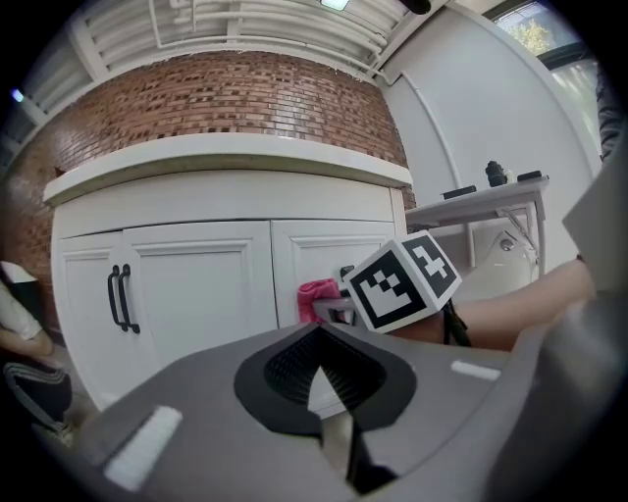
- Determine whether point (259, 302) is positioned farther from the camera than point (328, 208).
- no
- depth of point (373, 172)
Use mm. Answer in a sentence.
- I'd say 284 millimetres.
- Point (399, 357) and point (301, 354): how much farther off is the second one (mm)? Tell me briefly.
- by 25 millimetres
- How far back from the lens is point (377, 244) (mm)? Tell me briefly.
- 324 millimetres or so.
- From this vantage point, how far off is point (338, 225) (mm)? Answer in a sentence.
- It's roughly 289 millimetres from the lens.
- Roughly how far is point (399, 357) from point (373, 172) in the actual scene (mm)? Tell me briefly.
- Somewhere around 327 millimetres.
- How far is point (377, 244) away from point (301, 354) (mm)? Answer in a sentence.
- My estimate is 297 millimetres.
